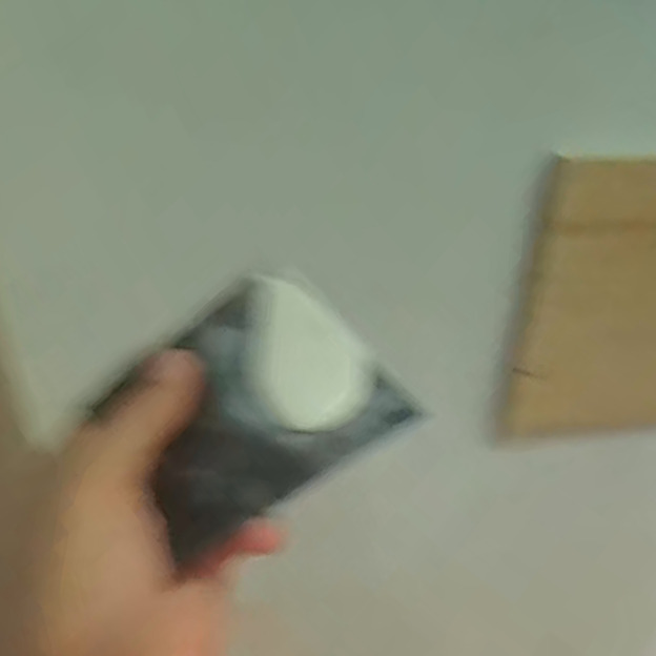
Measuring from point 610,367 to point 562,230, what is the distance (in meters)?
0.135

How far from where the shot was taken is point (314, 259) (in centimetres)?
58.6

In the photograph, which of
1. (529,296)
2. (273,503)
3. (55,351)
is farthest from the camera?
(55,351)

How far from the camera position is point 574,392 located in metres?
0.543

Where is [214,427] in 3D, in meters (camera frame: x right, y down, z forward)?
(-0.040, 0.035, 0.243)

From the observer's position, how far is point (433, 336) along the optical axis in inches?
21.91

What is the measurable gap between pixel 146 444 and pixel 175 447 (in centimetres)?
1.5

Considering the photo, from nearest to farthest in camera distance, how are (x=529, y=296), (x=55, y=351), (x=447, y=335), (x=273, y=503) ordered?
(x=273, y=503) < (x=529, y=296) < (x=447, y=335) < (x=55, y=351)

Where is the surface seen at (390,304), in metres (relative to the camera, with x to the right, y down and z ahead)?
(0.051, -0.019, 0.562)

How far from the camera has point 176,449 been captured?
0.800 feet

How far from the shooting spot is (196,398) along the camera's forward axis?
247 mm

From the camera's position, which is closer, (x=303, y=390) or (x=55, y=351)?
(x=303, y=390)

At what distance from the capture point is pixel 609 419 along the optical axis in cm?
56.2

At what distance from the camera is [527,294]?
0.490 m

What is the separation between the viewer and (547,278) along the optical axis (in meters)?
0.485

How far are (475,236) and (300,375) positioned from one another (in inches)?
10.07

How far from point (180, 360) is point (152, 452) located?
0.036 metres

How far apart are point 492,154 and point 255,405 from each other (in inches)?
9.26

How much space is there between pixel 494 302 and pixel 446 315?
0.047 metres

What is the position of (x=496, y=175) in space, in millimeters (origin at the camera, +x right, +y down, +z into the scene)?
(101, -91, 408)

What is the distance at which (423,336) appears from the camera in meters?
0.562

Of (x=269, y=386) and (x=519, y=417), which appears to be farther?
(x=519, y=417)

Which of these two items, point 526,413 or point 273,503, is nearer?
point 273,503
